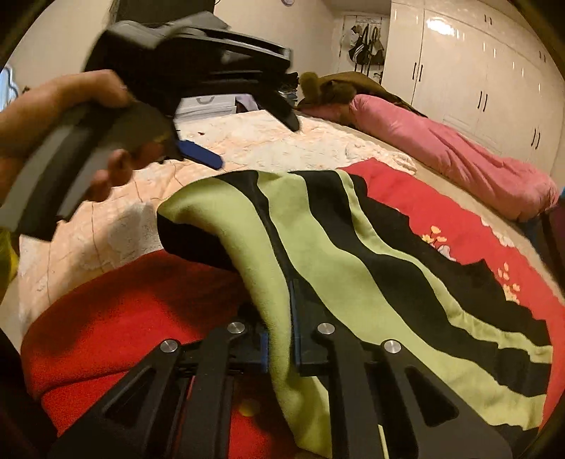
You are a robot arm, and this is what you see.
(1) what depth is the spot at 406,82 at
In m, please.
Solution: Close to 1.645 m.
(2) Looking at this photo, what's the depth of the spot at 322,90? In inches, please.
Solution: Looks like 31.5 in.
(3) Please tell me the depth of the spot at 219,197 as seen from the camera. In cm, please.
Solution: Depth: 10.9 cm.
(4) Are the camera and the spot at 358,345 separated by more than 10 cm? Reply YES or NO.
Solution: NO.
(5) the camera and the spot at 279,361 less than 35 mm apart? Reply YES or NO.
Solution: NO.
